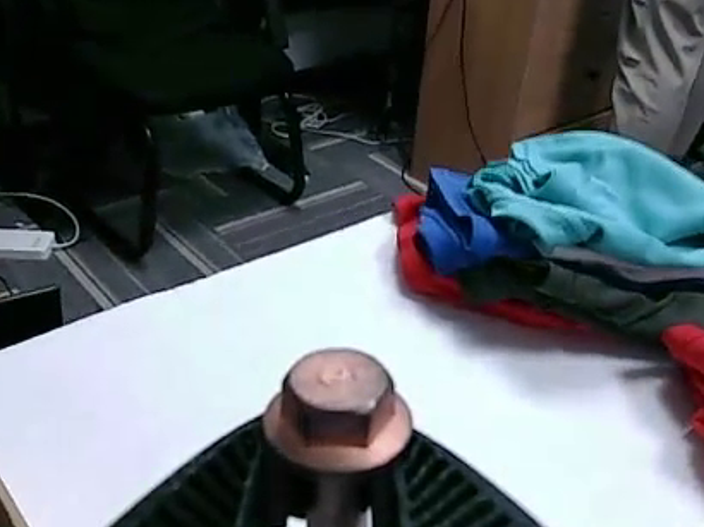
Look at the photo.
Seen from the camera, the spot at (x=361, y=448) lies at a depth of one hundred ten millimetres.
The range offset of the spot at (x=612, y=165) beyond the spot at (x=687, y=483) is one hundred thirty-three millimetres.
Of the spot at (x=430, y=524) and the spot at (x=182, y=36), the one sitting further away is the spot at (x=182, y=36).
Relative to the camera, the spot at (x=452, y=309) sits at a depth of four hundred seventy-seven millimetres.
The spot at (x=117, y=66) lies at roughly one thousand three hundred ninety-five millimetres from the camera.
The real-world distance between the spot at (x=117, y=66) and the spot at (x=687, y=483) is approximately one thousand two hundred fifty millimetres.
